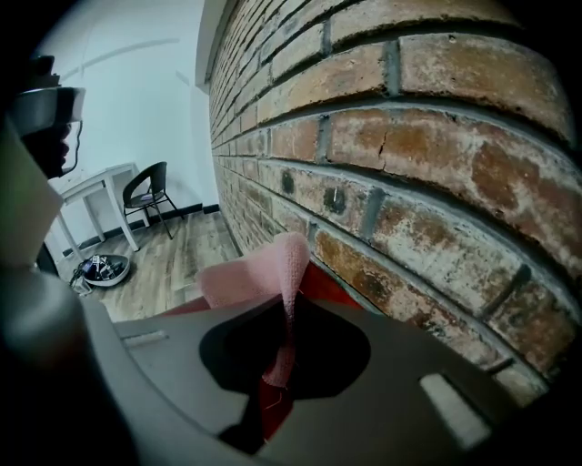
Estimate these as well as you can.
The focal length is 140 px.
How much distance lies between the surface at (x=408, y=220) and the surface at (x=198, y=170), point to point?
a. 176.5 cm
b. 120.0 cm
a. 176.5 cm
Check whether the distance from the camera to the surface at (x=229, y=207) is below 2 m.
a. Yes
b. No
a. Yes
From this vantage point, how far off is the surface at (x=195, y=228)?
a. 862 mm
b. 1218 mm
b. 1218 mm
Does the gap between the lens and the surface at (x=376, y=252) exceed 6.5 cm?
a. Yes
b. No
a. Yes
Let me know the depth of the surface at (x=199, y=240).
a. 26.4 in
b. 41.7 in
b. 41.7 in
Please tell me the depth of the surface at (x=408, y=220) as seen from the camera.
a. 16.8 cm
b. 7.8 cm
b. 7.8 cm
